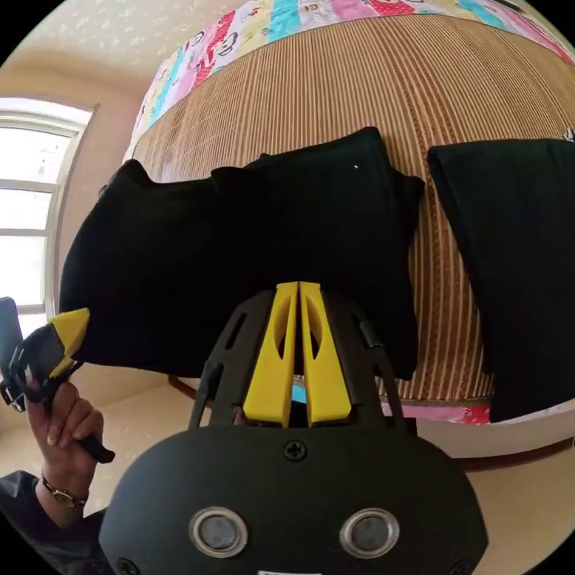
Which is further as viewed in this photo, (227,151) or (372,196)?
(227,151)

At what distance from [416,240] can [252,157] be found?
1.115 feet

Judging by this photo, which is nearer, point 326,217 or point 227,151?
point 326,217

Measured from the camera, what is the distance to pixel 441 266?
7.85 inches

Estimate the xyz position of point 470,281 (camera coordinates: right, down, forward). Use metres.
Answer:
(0.210, -0.008, 0.177)

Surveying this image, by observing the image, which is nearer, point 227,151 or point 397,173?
point 397,173

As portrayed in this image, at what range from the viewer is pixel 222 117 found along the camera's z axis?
41.8 cm

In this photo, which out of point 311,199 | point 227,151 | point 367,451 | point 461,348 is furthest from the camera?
point 227,151

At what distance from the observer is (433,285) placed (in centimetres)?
20.5

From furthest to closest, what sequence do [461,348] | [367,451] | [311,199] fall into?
[311,199] > [461,348] > [367,451]

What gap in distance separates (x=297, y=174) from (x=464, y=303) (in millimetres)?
278

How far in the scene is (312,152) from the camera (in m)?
0.265

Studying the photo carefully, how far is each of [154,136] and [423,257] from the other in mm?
1065

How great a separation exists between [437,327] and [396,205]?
152mm

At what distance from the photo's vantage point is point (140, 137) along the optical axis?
29.09 inches

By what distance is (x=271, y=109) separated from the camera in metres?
0.337

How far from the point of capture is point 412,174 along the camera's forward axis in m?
0.215

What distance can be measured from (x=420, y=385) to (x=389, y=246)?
17.9 centimetres

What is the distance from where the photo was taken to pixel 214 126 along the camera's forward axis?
431 mm

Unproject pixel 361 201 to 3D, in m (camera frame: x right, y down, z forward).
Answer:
(0.090, -0.106, 0.229)

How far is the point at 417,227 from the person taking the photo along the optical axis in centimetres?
21.4

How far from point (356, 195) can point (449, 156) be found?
0.427 feet

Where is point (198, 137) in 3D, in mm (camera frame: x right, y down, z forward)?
(-261, -435, 470)
